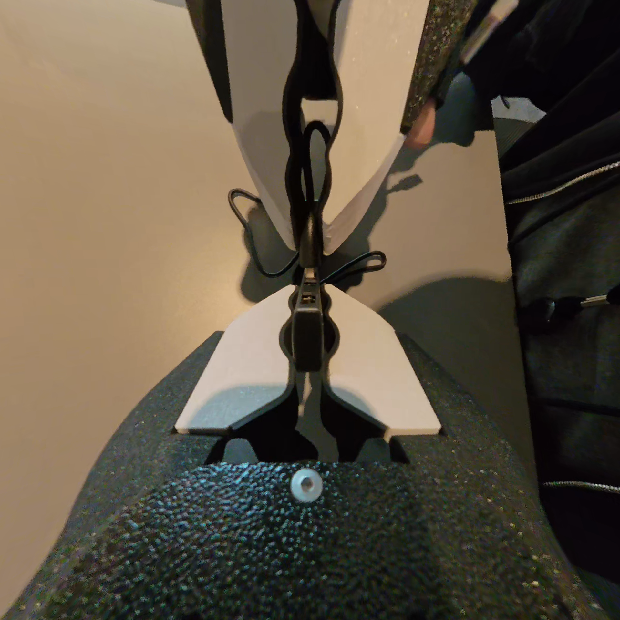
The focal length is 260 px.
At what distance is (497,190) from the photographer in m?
0.259

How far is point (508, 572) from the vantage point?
0.039 metres

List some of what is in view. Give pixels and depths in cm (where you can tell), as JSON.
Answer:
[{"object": "black usb plug", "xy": [309, 240], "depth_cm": 11.9}, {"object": "black cable", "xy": [240, 214]}, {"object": "beige table", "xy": [117, 201], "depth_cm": 19.9}, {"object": "slim dark grey hub", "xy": [306, 342], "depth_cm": 8.1}]

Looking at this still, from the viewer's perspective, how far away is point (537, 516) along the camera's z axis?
0.048m

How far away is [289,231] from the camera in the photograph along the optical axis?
0.121m

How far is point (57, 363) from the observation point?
0.559ft

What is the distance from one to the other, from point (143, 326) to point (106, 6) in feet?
0.963

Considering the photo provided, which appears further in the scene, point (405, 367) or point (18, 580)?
point (18, 580)

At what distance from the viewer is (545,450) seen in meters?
0.204

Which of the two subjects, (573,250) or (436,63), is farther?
(573,250)

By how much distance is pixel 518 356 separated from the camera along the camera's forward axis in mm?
225

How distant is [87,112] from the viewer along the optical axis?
8.24 inches

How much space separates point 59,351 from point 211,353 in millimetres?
162

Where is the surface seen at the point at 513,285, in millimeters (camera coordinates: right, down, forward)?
(187, -22, 240)

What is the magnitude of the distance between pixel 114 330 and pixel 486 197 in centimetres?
34.1

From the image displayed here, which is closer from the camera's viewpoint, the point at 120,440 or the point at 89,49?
the point at 120,440

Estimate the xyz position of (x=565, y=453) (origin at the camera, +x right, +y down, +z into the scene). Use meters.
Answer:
(0.186, 0.105, 0.189)

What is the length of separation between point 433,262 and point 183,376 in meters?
0.223
